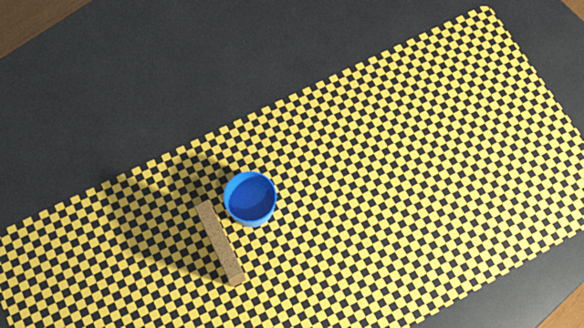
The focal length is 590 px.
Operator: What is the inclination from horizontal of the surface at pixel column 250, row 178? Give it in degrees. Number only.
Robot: 85
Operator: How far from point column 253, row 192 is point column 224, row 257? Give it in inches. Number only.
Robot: 4.0
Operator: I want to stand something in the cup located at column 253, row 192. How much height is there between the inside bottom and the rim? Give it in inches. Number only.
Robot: 1.2
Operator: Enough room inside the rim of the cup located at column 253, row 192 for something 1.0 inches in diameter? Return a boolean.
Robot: true
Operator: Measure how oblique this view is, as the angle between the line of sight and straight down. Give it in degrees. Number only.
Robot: 18
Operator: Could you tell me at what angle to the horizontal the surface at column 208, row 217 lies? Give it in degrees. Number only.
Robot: 0
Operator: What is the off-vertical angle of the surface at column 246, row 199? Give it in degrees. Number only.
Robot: 90
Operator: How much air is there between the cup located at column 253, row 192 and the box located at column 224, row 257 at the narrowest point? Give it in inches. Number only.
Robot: 0.5
